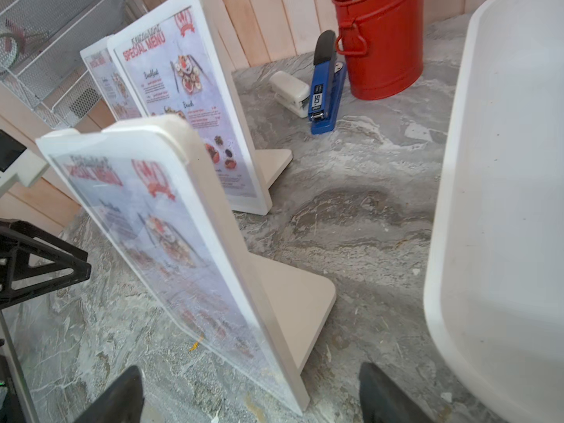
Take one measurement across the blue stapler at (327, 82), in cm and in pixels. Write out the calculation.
Actual span ≈ 14.6 cm
Edges: (322, 133), (333, 32)
Span in the image = √((333 - 322)² + (133 - 32)²) = 102 px
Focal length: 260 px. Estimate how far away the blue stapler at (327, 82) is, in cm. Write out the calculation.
Distance from the camera = focal length × actual span / span in the image = 260 × 14.6 / 102 = 37.2 cm
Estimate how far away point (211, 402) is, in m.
0.252
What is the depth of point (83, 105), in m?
0.596
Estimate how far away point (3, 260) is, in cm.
22.8
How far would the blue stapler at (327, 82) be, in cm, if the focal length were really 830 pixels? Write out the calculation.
Distance from the camera = focal length × actual span / span in the image = 830 × 14.6 / 102 = 118.8 cm
